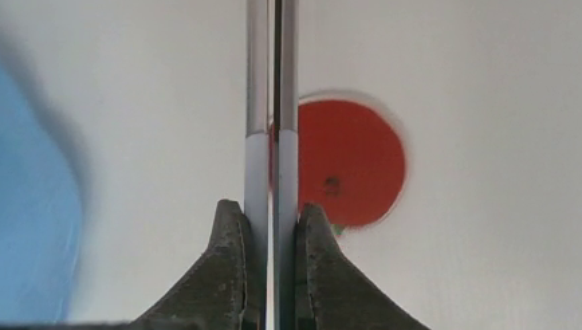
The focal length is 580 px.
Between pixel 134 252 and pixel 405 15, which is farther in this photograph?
pixel 134 252

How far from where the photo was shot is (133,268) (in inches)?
14.88

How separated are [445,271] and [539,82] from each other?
12.0 cm

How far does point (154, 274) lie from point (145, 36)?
0.151m

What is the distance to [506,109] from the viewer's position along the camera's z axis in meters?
0.319

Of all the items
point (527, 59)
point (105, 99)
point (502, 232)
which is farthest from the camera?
point (105, 99)

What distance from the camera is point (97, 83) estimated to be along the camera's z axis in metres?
0.356

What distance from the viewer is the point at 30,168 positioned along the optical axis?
0.367 meters

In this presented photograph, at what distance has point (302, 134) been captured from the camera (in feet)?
1.116

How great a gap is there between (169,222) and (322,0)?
0.165 m

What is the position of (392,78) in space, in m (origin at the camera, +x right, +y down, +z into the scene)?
(0.057, -0.049, 0.326)

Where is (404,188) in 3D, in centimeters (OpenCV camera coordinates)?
(6.6, 1.3, 33.8)

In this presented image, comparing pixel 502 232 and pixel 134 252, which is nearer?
pixel 502 232

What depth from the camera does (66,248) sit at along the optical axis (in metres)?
0.373

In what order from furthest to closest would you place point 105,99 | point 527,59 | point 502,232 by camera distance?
point 105,99
point 502,232
point 527,59

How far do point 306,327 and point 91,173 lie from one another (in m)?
0.322

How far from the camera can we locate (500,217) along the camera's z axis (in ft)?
1.089

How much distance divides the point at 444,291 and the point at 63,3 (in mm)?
289

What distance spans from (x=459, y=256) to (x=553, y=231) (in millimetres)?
54

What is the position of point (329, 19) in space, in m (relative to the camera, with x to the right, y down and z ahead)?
(0.022, -0.082, 0.325)

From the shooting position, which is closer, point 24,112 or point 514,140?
point 514,140

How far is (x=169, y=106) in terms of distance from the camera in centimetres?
35.2

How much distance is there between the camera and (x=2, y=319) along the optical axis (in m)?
0.398
